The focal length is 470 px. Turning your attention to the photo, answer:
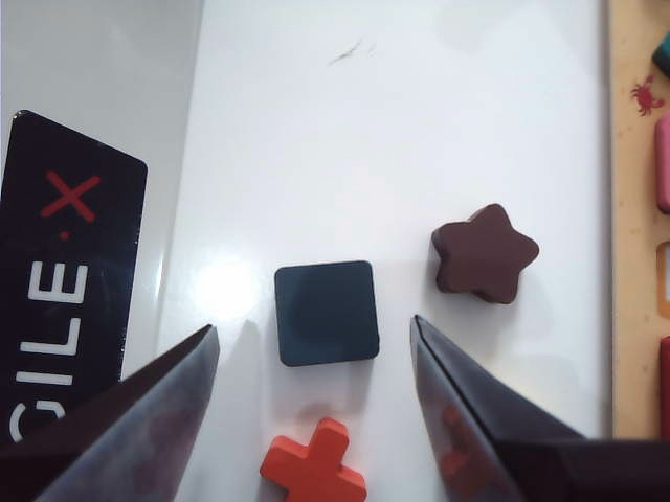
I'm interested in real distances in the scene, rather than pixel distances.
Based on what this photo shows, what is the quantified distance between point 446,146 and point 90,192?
15.4 centimetres

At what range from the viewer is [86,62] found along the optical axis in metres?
0.220

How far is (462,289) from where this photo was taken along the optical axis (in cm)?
15.5

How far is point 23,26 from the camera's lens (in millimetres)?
221

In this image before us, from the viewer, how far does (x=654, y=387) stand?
0.152 m

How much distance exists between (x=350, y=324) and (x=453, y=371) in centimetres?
7.1

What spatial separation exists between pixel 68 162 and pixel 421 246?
0.526 feet

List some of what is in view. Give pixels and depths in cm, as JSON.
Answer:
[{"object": "cube", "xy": [326, 312], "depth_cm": 15.3}]

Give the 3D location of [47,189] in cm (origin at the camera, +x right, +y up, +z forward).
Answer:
(-12.9, 2.6, 21.0)

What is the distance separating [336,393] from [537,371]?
6.8 centimetres

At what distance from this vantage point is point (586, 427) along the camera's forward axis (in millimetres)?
159

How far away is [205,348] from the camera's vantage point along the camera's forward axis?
112mm

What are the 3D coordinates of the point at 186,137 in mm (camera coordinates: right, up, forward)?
(-55, 40, 171)

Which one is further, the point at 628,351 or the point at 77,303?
the point at 77,303

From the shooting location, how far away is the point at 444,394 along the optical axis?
0.085 meters

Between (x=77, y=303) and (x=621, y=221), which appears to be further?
(x=77, y=303)

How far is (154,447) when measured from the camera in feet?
0.284

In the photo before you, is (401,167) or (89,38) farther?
(89,38)
